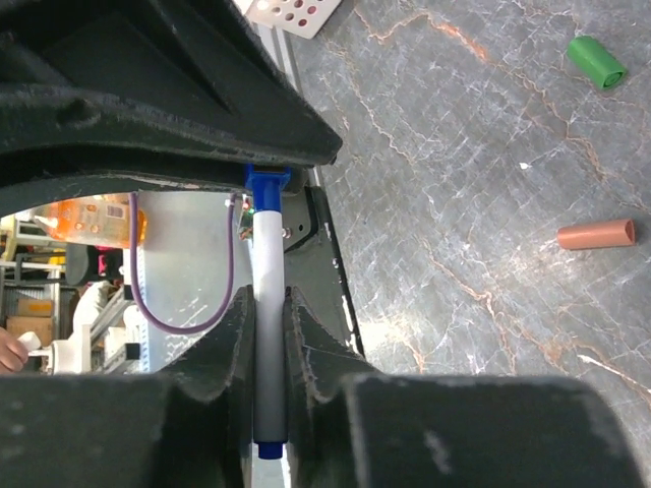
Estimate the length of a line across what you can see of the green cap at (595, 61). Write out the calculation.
True span ≈ 3.2 cm
Endpoints: (573, 39), (617, 83)
Span in the image = √((617 - 573)² + (83 - 39)²) = 62 px
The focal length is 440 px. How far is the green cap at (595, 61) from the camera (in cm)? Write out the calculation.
Distance = focal length × true span / span in the image = 440 × 3.2 / 62 = 22.7 cm
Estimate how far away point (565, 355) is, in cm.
22.9
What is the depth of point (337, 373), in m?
0.078
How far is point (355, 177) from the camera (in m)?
0.373
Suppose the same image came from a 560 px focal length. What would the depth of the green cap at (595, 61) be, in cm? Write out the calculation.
Distance = focal length × true span / span in the image = 560 × 3.2 / 62 = 28.9 cm
